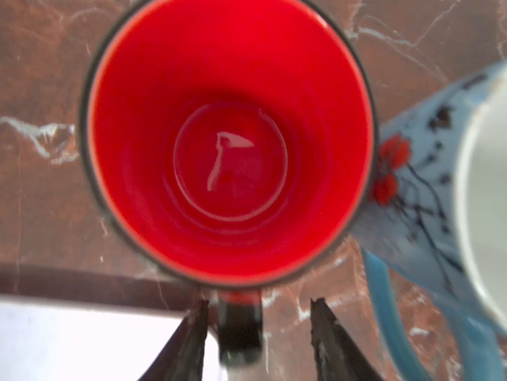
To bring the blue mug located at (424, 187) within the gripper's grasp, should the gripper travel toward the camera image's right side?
yes

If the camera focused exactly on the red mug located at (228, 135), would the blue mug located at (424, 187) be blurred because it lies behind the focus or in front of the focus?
in front of the focus

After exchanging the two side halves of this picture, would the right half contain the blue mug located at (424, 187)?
no

